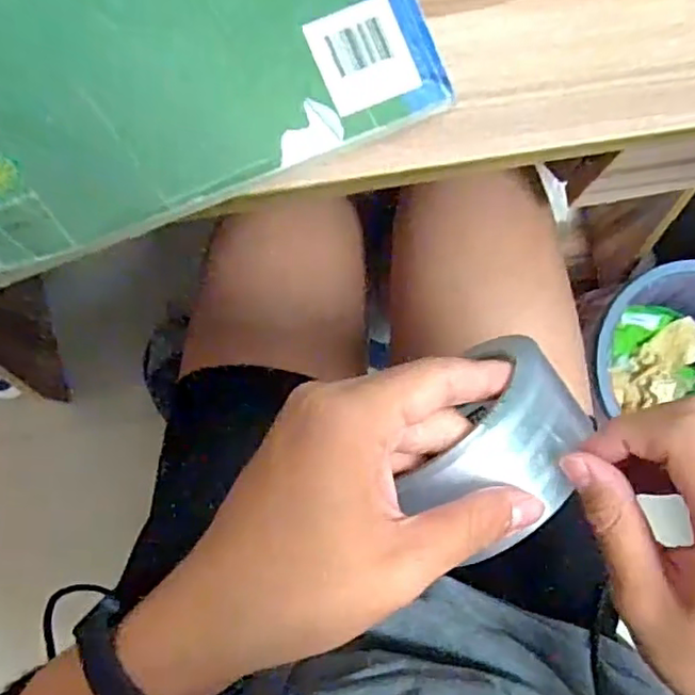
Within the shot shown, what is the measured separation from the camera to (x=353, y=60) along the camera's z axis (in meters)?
0.308

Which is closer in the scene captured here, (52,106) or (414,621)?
(52,106)

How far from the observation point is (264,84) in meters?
0.308

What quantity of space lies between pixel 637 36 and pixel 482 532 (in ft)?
0.796

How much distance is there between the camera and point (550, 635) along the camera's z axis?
0.407m

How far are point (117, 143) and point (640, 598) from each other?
0.278m

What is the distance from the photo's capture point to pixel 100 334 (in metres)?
1.083

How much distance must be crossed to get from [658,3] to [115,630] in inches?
13.80

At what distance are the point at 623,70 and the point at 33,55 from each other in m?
0.252

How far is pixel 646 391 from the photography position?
0.838 meters

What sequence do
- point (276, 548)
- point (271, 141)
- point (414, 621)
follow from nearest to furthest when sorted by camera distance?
point (276, 548) → point (271, 141) → point (414, 621)

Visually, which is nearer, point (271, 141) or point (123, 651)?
point (123, 651)

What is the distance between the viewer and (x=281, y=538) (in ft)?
0.675

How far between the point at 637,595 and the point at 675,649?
0.078ft

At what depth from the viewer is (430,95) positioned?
307 millimetres

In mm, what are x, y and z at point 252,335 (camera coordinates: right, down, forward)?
(-70, -3, 530)

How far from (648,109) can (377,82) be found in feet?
0.420

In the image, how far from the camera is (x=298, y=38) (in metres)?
0.311

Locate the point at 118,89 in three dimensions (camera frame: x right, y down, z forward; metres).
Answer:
(-0.091, -0.101, 0.310)

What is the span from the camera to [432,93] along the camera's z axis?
1.010 feet

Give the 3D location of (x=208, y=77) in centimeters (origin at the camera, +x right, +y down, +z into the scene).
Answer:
(-5.5, -10.8, 31.2)

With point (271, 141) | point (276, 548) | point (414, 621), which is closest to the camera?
point (276, 548)
